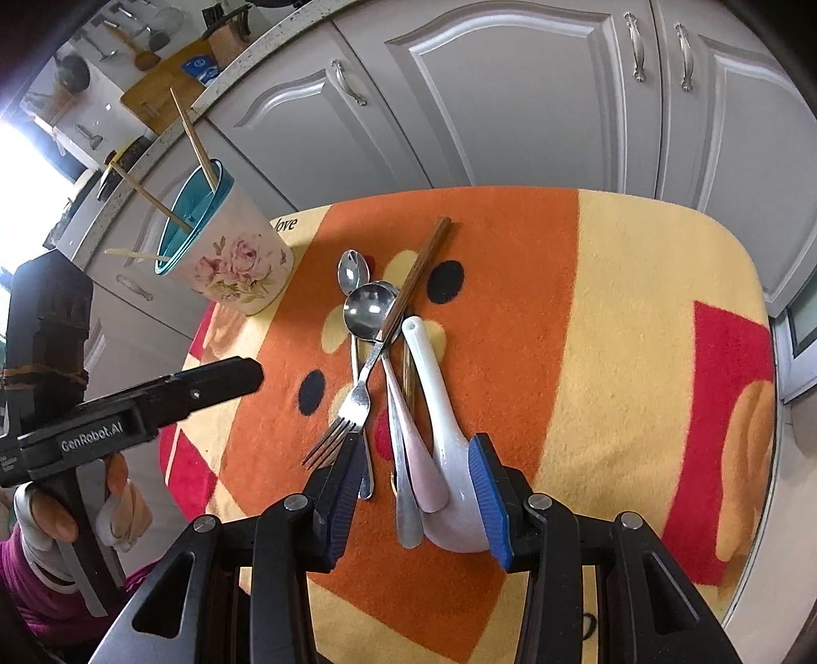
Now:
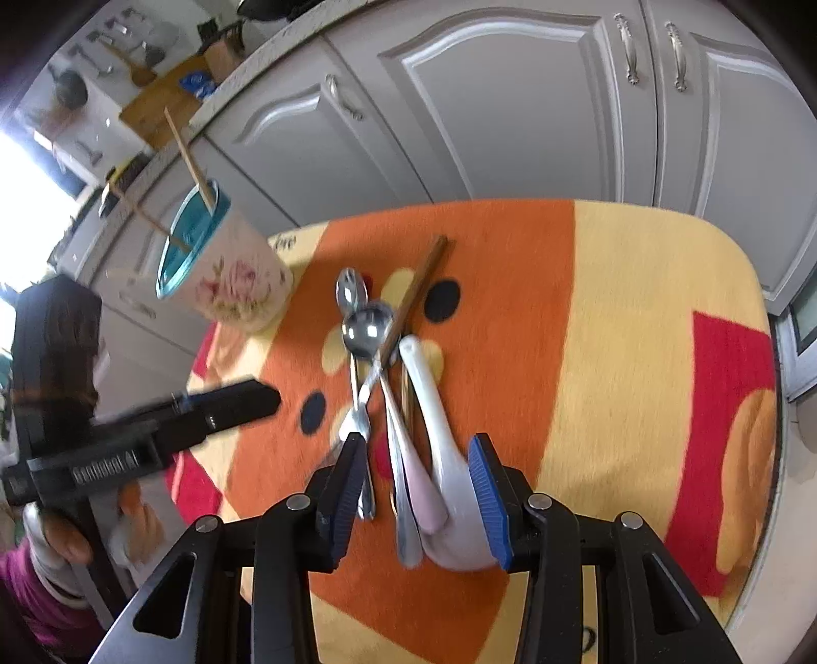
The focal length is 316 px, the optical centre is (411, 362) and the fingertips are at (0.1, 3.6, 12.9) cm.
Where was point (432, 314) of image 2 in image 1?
[435, 296]
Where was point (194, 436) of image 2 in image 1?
[180, 409]
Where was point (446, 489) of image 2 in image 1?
[447, 469]
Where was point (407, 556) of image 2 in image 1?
[406, 537]
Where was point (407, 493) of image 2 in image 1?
[407, 472]
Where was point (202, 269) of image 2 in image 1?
[203, 247]
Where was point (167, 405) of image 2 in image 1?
[156, 381]
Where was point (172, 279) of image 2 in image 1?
[172, 258]
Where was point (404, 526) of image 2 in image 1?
[403, 505]
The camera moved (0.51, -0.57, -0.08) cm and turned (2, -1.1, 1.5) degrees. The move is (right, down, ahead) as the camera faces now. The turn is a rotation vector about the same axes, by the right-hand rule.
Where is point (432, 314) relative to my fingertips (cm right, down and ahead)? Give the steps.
Match in image 1: (435, 296)
Lens distortion: small
With the camera's turn undone = (435, 296) rotated by (-2, 1.1, -1.5) degrees = (439, 307)
Disparity in x = 439 − 432 = 7 px, too small to triangulate
Estimated depth ≈ 21.7 cm
Right of the camera = (x − centre x) × depth ÷ focal length = (432 − 411) × 21.7 ÷ 316 = 1.4 cm
Down from the camera = (y − centre y) × depth ÷ focal length = (314 − 362) × 21.7 ÷ 316 = -3.3 cm
Offset = (right, down, depth) − fingertips = (1.4, -3.3, 21.7) − (0.1, 3.6, 12.9) = (1.3, -6.9, 8.8) cm
Between the fingers? no
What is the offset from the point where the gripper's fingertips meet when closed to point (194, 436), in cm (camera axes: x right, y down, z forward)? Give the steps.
Match in image 1: (180, 409)
Lens distortion: too large to triangulate
Estimated depth ≈ 11.0 cm
Right of the camera ≈ -9.3 cm
Down from the camera ≈ 3.2 cm
Offset = (right, down, depth) − fingertips = (-9.3, 3.2, 11.0) − (0.1, 3.6, 12.9) = (-9.4, -0.4, -1.9) cm
Between the fingers? no
